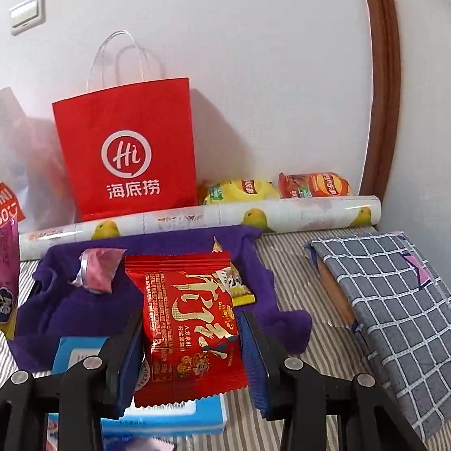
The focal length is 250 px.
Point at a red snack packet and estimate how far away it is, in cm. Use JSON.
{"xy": [192, 333], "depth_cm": 10.0}
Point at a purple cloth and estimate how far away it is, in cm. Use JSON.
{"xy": [91, 308], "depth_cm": 31.8}
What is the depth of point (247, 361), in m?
0.094
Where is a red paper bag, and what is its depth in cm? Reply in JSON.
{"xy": [127, 150], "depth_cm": 37.6}
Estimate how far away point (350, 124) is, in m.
0.464
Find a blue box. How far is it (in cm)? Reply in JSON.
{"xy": [180, 418], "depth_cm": 15.9}
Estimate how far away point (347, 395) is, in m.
0.061
